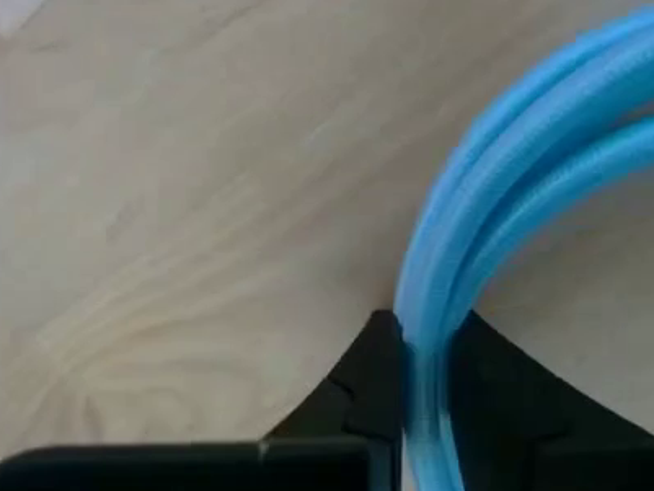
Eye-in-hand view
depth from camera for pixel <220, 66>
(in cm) 9.7 centimetres.
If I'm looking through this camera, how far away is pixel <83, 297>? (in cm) Pixel <83, 297> sits about 13.1 centimetres away.
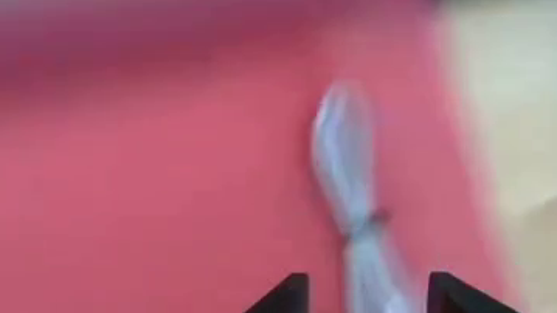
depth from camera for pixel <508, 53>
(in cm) 26.3 centimetres.
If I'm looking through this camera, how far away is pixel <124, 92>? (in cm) Pixel <124, 92> sits about 20.9 centimetres away.
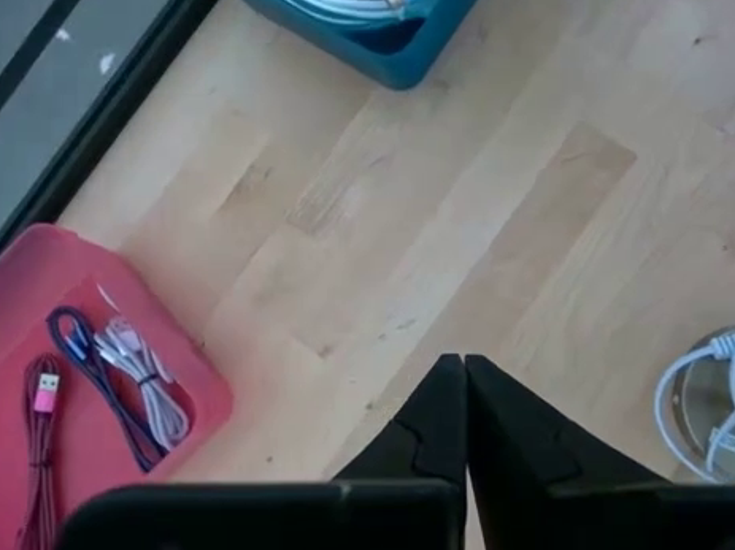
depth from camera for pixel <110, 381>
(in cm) 40.5 centimetres.
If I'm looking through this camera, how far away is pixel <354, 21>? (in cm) Pixel <354, 21> sits about 36.3 centimetres away.
